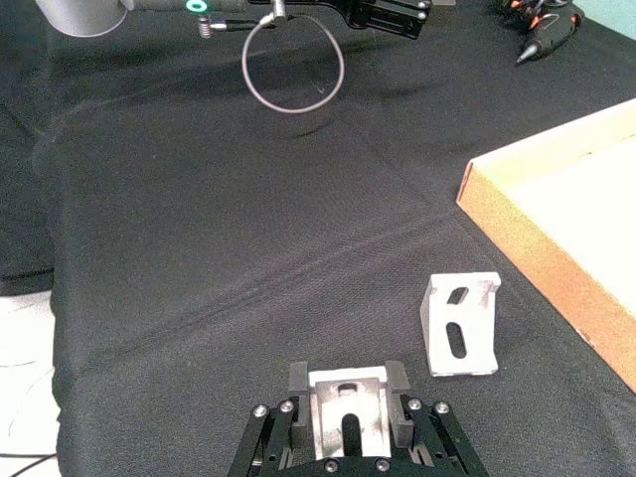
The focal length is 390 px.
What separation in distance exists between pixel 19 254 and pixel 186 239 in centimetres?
95.4

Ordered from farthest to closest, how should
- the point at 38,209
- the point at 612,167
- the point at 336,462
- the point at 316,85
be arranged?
the point at 38,209
the point at 316,85
the point at 612,167
the point at 336,462

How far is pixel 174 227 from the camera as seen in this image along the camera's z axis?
28.0 centimetres

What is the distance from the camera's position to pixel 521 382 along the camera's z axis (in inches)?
8.20

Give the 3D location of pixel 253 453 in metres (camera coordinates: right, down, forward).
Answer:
(-0.019, 0.065, 0.119)

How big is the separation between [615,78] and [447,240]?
0.950 feet

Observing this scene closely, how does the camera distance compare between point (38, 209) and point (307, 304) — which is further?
point (38, 209)

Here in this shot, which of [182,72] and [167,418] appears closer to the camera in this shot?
[167,418]

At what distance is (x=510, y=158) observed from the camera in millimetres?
267

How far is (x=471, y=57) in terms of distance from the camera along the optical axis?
416 mm

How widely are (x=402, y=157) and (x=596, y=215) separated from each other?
145 mm

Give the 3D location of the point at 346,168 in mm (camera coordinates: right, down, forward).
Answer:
(23, -57, 313)

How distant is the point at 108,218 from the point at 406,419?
0.251 meters

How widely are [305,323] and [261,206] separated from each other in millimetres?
100

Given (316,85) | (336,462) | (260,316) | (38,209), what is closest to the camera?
(336,462)

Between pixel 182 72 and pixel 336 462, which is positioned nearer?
pixel 336 462

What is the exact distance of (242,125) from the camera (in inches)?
13.72

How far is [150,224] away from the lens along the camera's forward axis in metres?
0.282

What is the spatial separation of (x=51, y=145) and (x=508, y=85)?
0.429 m

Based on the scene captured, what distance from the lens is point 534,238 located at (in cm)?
22.9

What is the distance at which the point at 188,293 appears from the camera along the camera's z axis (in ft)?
0.808

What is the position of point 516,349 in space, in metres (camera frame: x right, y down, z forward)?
(0.112, 0.062, 0.219)

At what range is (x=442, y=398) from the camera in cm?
20.4
